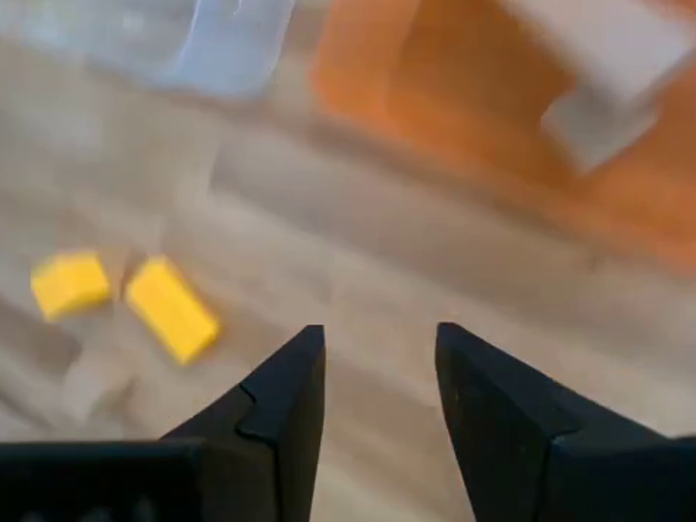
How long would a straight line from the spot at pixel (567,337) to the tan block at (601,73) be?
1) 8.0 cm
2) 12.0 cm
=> 2) 12.0 cm
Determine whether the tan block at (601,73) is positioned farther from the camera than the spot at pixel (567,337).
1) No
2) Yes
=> 1) No
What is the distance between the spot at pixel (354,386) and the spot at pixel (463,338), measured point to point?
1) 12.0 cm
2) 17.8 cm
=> 2) 17.8 cm
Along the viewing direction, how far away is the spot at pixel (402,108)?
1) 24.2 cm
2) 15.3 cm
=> 1) 24.2 cm
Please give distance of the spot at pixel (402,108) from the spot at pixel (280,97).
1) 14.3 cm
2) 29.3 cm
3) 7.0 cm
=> 3) 7.0 cm
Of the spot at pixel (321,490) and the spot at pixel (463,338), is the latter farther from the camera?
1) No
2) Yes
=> 1) No
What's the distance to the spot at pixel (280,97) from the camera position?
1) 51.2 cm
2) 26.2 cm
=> 2) 26.2 cm
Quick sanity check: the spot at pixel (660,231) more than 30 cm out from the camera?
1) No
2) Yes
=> 1) No
